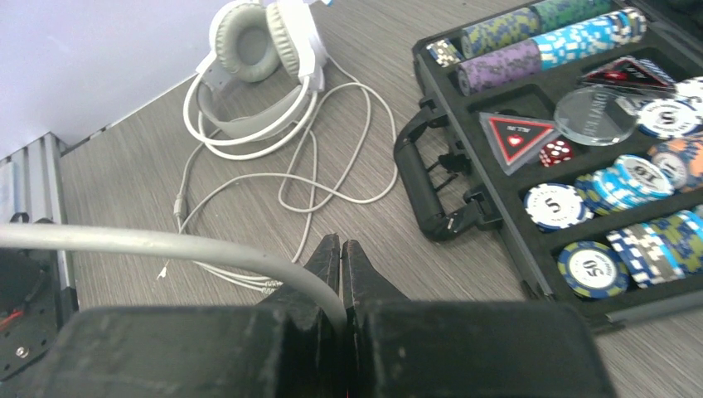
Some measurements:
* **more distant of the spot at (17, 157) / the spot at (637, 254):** spot at (17, 157)
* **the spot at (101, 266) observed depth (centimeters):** 41.5
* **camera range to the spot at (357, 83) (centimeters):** 45.6
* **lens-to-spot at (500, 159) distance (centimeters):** 30.0
